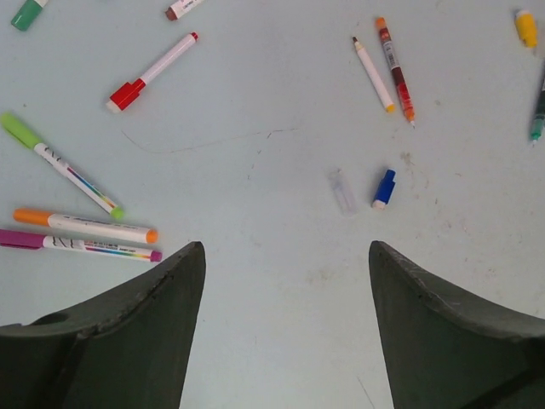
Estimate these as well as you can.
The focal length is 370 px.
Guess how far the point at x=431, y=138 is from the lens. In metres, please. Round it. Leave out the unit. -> 0.36
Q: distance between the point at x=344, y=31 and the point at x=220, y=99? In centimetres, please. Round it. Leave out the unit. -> 15
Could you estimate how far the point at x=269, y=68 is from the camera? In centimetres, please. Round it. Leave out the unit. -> 37
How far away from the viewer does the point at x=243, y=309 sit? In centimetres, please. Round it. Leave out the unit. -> 33
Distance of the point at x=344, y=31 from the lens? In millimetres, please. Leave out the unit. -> 379
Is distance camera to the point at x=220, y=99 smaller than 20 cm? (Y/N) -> N
